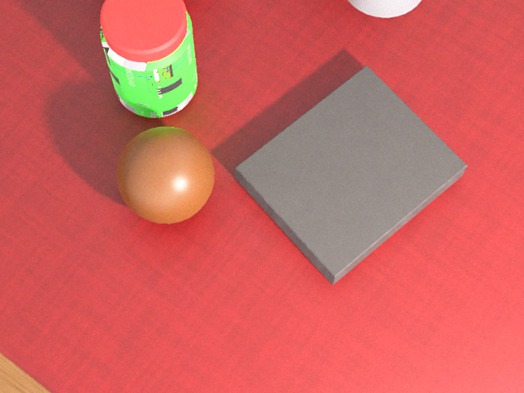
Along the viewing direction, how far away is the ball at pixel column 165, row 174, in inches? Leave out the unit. 24.9
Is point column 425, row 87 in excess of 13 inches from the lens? Yep.
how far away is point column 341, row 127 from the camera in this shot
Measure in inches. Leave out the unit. 27.3
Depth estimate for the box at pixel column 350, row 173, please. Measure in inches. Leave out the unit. 26.8
